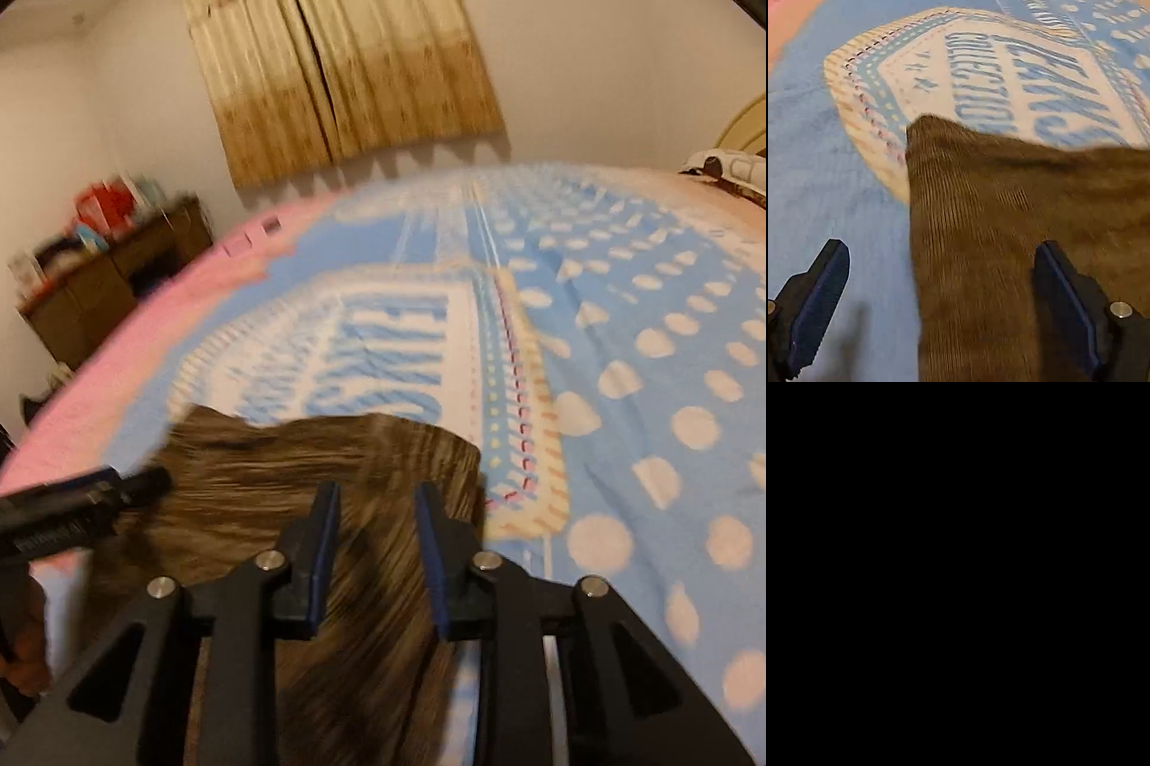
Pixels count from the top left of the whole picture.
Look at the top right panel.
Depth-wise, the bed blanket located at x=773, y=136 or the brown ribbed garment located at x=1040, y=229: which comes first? the brown ribbed garment
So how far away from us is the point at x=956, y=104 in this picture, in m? 0.260 m
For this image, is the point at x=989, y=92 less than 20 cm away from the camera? no
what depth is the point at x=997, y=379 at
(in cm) 10.7 cm
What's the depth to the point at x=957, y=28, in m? 0.356 m
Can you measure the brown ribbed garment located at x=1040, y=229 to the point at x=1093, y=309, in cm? 8.2 cm
